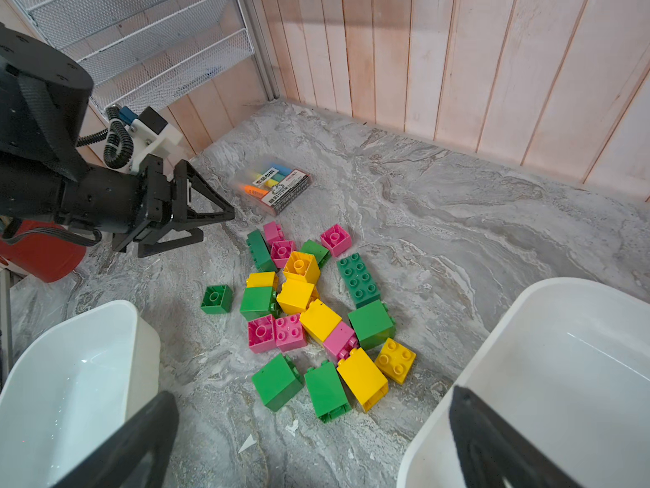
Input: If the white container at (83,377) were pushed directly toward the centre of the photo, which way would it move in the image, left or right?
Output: Right
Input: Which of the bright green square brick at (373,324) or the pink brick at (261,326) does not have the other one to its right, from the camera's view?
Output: The bright green square brick
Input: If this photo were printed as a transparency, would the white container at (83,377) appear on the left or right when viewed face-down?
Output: Right
